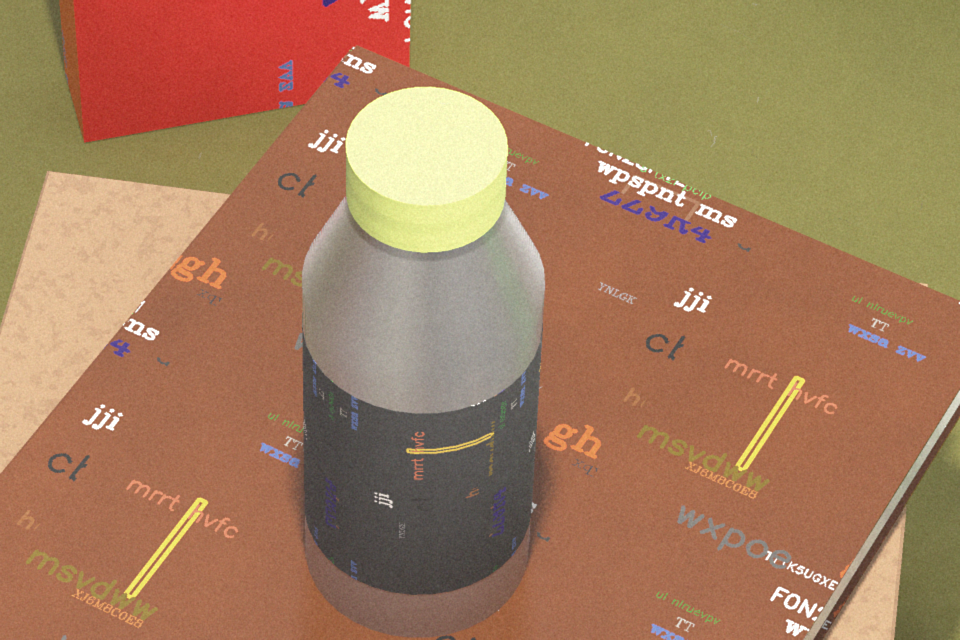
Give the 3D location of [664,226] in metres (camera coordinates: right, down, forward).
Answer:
(0.042, -0.021, 0.862)

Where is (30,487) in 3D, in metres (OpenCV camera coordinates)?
(-0.095, 0.036, 0.809)

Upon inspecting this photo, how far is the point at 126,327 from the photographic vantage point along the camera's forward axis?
83.8cm

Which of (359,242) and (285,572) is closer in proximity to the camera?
(359,242)

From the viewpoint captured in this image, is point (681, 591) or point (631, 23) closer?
point (681, 591)

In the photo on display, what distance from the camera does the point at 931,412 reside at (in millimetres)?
829

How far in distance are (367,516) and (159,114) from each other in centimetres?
28.5

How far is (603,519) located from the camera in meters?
0.808

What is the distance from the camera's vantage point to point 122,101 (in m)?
1.012

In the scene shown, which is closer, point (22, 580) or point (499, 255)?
point (499, 255)

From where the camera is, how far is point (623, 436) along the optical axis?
0.822 metres

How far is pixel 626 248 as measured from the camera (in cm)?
85.7

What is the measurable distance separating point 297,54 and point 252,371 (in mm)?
203

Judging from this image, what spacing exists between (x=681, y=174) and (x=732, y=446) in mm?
209

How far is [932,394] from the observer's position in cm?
83.2

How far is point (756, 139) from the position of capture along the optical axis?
1.029 meters

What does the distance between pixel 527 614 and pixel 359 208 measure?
12.1 cm
